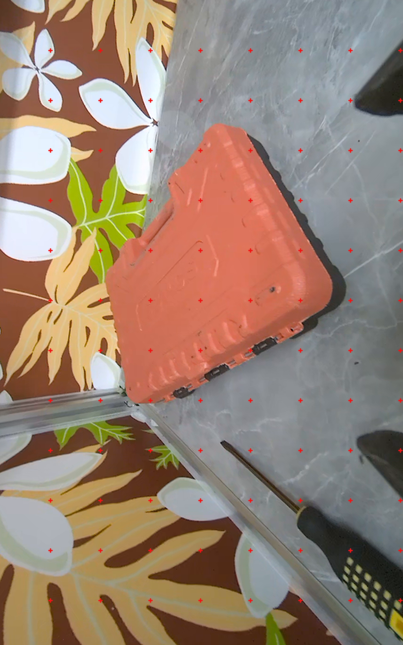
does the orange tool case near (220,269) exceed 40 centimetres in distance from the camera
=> no
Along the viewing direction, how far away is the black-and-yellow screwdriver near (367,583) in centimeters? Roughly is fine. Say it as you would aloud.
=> twenty-two centimetres
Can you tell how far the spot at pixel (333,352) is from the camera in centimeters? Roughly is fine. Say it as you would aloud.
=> twenty-five centimetres
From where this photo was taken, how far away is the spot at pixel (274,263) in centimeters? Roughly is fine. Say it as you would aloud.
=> twenty-two centimetres
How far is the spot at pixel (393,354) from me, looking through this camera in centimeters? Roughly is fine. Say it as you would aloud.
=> twenty-two centimetres
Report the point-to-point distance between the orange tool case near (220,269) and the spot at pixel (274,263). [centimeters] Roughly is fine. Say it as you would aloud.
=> five centimetres
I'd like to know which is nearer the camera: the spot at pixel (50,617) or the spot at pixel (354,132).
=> the spot at pixel (354,132)
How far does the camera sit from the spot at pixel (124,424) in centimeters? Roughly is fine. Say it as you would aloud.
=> fifty-five centimetres
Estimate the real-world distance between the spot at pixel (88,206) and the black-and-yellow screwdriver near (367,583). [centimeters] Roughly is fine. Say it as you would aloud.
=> forty-nine centimetres
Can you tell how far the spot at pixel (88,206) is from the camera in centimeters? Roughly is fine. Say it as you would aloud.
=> forty-six centimetres
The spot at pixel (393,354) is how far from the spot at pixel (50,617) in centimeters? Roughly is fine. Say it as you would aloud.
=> thirty-two centimetres
